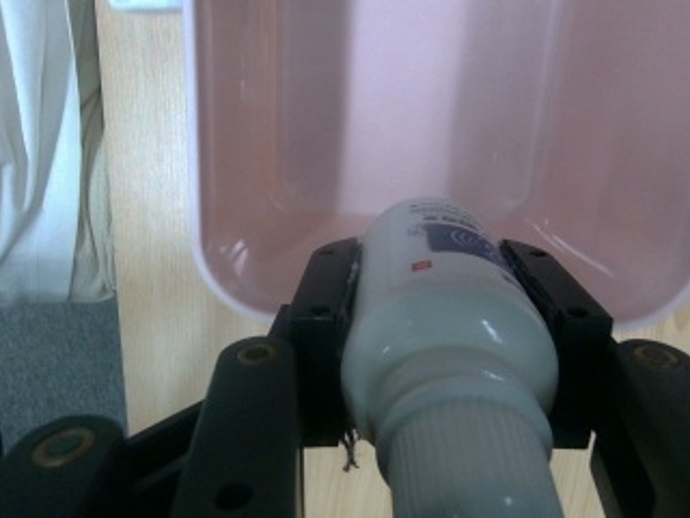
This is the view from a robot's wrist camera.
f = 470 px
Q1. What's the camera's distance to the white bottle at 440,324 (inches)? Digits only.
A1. 2.6

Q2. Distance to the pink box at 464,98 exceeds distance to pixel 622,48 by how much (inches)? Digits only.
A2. 1.9

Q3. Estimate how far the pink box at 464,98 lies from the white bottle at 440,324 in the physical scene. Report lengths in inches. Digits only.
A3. 8.0

